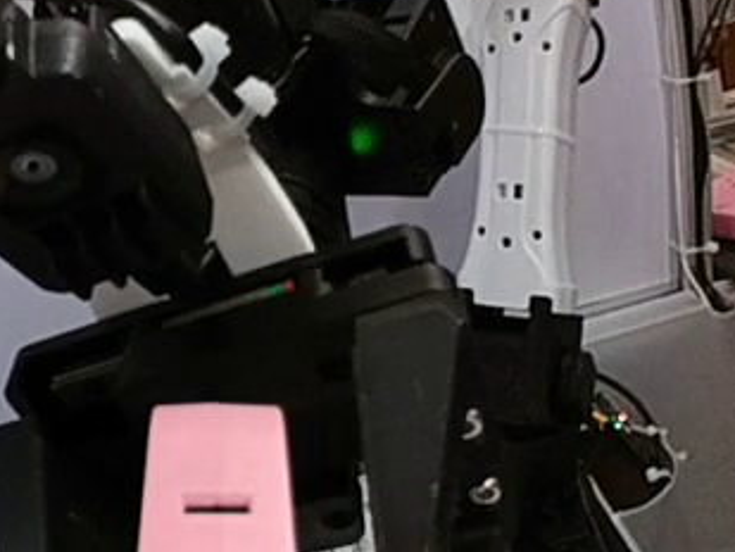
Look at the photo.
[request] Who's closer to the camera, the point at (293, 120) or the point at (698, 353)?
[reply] the point at (293, 120)
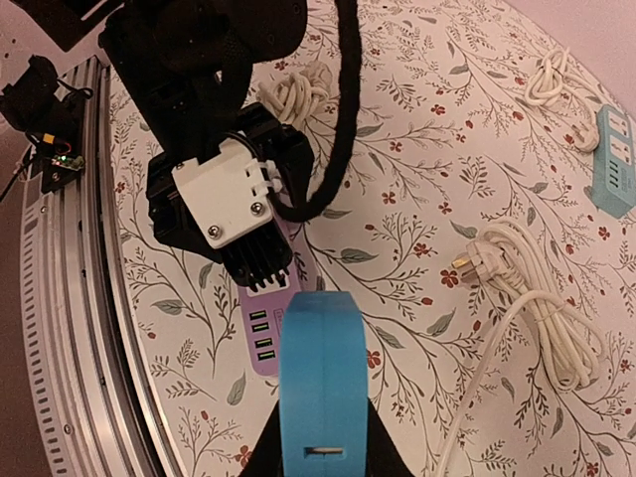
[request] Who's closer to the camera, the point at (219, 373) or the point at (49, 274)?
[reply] the point at (219, 373)
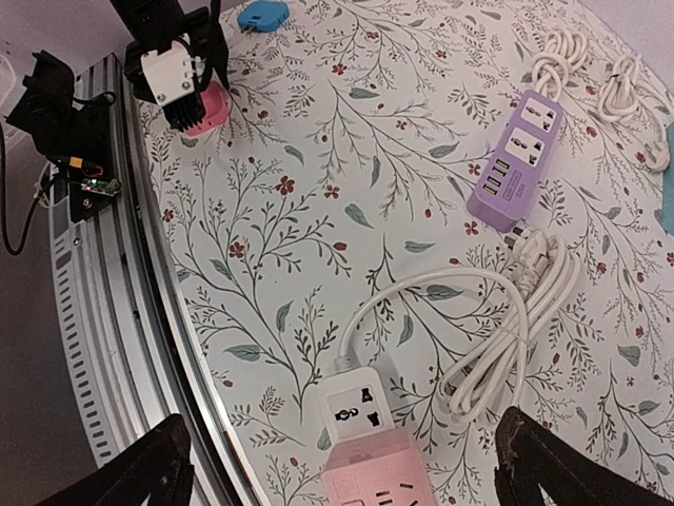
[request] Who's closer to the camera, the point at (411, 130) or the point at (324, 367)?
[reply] the point at (324, 367)
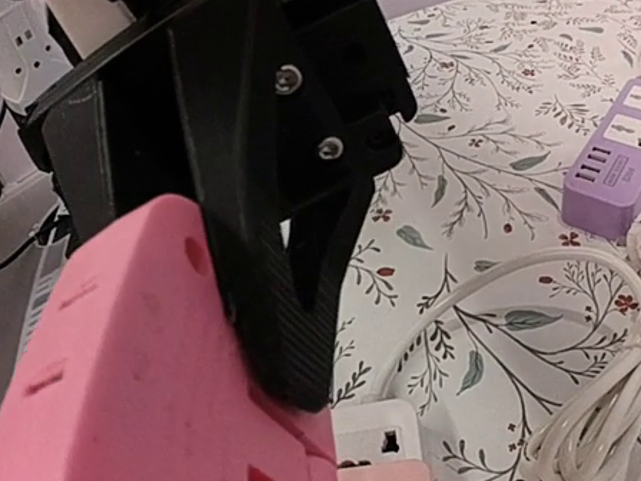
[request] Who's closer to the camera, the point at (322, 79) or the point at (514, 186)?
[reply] the point at (322, 79)
